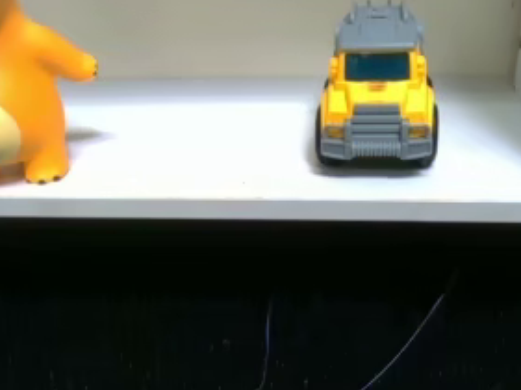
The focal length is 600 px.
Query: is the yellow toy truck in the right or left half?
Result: right
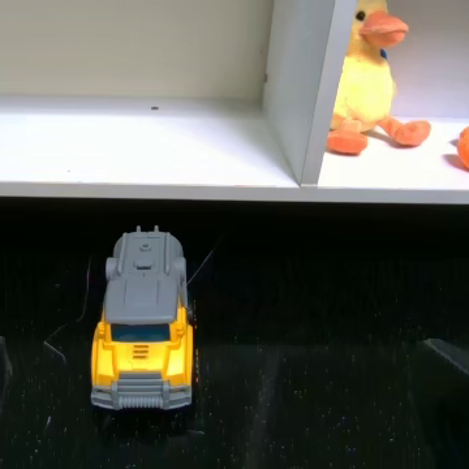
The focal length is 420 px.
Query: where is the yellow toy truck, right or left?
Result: left
